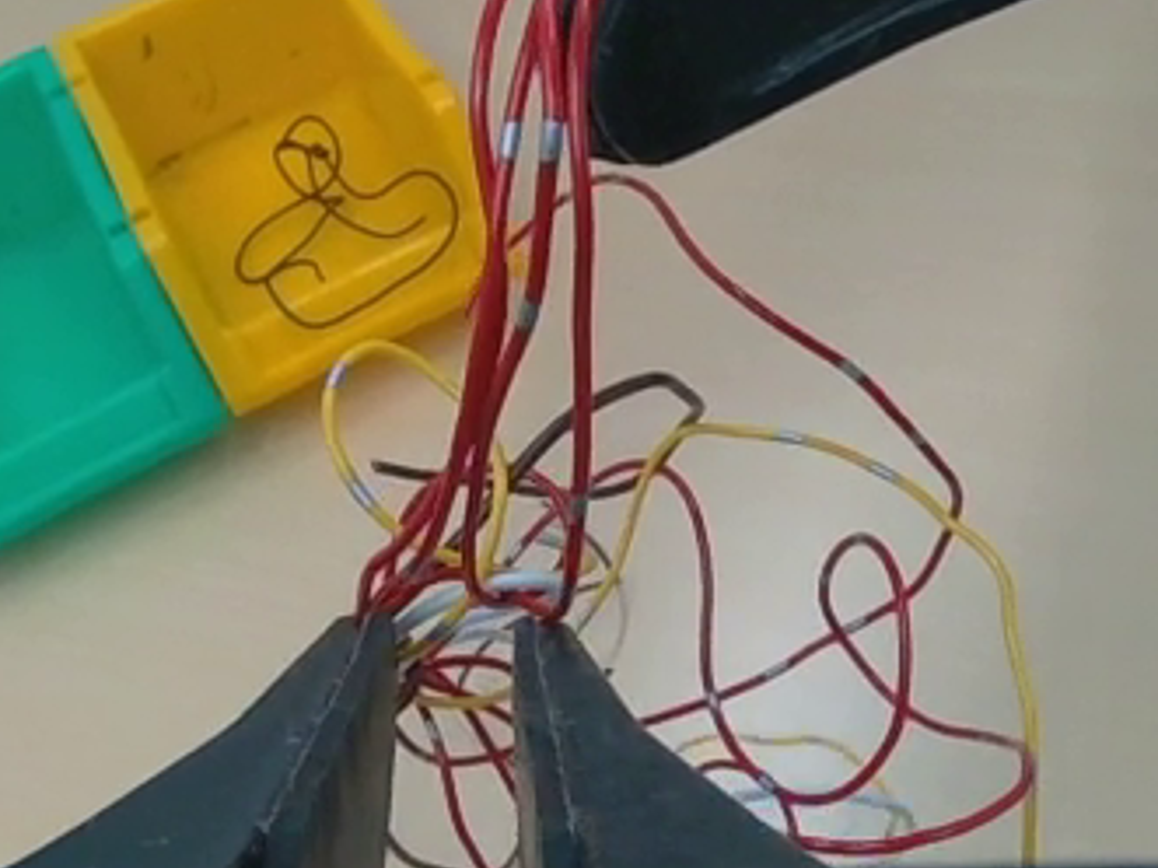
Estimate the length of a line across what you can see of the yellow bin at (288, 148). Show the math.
Physical size ~ 12.1 cm
Edges: (134, 232), (449, 87)
Apparent size = sqrt((449 - 134)**2 + (232 - 87)**2) = 347 px
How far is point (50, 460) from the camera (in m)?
0.477
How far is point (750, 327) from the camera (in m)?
0.497
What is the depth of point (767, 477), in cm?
46.1
